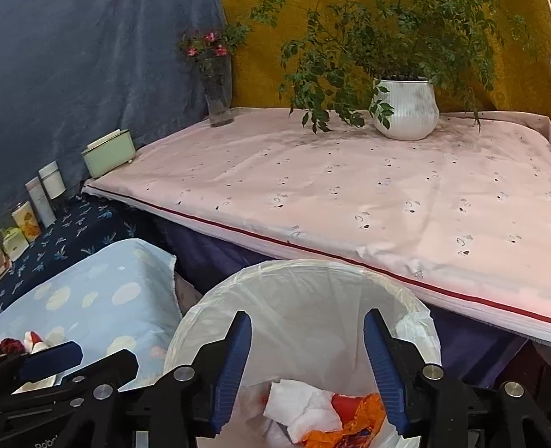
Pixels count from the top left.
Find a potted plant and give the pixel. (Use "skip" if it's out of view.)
(x=405, y=108)
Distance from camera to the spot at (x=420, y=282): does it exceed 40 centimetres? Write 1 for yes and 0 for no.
0
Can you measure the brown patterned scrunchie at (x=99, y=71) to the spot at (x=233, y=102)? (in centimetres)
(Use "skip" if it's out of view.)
skip
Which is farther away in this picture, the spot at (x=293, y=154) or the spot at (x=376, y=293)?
spot at (x=293, y=154)
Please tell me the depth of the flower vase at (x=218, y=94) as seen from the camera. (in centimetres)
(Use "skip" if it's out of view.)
107
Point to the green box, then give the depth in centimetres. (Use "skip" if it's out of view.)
(x=110, y=152), 85 centimetres
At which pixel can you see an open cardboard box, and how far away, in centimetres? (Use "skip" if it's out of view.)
skip
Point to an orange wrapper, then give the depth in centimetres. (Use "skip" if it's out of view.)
(x=338, y=443), 28 centimetres
